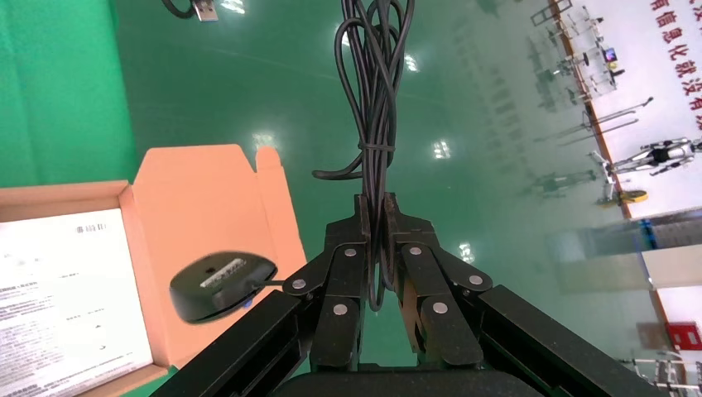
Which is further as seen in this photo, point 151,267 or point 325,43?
point 325,43

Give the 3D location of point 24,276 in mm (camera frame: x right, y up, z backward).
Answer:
(-372, -84, -404)

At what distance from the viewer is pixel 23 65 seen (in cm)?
44.9

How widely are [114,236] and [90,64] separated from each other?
0.249 meters

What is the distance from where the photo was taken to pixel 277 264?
56.6 centimetres

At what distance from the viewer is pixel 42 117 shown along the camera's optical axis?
45.0 cm

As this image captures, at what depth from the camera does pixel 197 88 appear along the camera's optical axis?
59.7 cm

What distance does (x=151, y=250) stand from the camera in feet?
1.464

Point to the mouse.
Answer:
(219, 285)

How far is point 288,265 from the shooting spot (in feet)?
1.906

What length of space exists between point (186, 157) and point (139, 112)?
10.9cm

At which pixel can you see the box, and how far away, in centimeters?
(137, 249), 46.1 centimeters

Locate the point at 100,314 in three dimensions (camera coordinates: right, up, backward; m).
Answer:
(-0.312, -0.139, -0.441)

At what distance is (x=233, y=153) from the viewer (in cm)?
56.5

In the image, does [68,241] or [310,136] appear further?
[310,136]

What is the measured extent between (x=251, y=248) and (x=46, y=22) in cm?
40.7

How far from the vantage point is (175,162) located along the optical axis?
1.626 feet

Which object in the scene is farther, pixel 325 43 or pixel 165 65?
pixel 325 43

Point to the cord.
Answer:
(374,99)

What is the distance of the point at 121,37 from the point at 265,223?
1.167 ft
